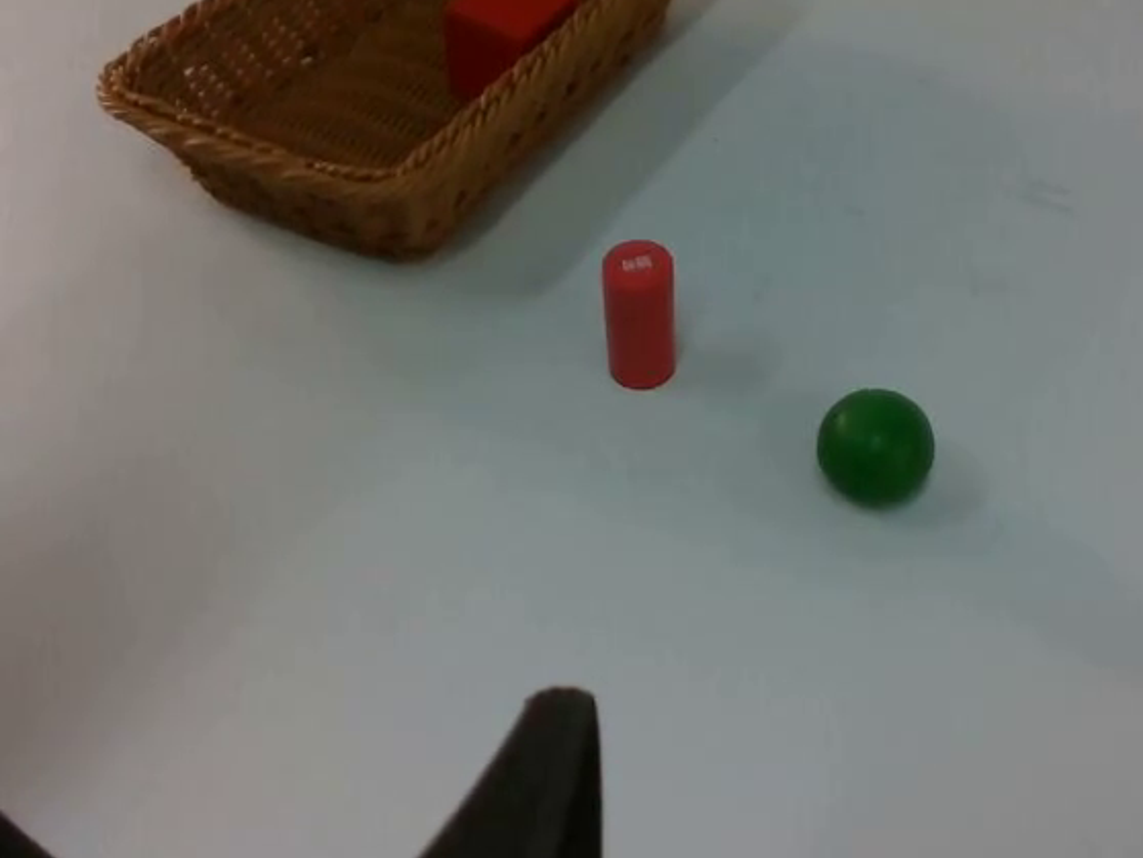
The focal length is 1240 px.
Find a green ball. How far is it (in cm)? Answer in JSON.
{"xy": [875, 435], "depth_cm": 46.2}
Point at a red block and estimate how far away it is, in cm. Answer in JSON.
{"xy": [506, 9], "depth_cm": 60.2}
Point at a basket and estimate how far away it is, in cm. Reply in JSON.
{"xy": [293, 87], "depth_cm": 66.6}
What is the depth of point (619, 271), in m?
0.489
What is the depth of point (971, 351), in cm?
53.6
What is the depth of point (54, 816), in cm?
41.6
